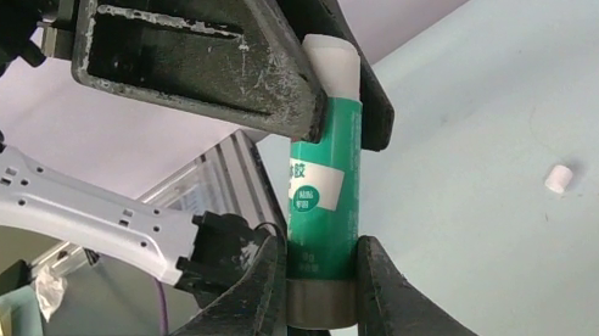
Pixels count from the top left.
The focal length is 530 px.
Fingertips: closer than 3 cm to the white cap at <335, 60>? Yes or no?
no

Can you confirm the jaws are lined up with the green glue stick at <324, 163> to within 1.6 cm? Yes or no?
no

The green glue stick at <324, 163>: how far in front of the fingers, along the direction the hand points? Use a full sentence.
Looking down the gripper's axis, the fingertips are behind the green glue stick at <324, 163> by 0.8 cm.

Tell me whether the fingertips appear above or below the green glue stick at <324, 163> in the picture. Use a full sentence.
In the picture, the fingertips are below the green glue stick at <324, 163>.

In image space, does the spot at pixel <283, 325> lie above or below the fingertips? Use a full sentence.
In the 2D image, the spot at pixel <283, 325> is below the fingertips.

